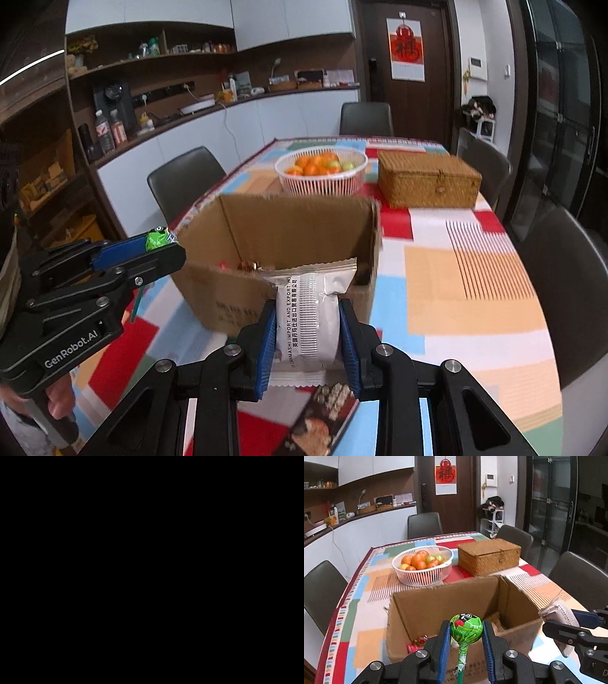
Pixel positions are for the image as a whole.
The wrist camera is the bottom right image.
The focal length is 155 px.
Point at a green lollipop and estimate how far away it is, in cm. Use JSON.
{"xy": [466, 628], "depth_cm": 10.4}
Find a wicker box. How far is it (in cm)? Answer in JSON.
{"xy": [489, 552], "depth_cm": 57.0}
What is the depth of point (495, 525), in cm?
203.3
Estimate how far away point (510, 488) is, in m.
1.725
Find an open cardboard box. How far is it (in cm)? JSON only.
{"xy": [443, 601], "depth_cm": 30.4}
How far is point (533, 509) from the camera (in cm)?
159.9
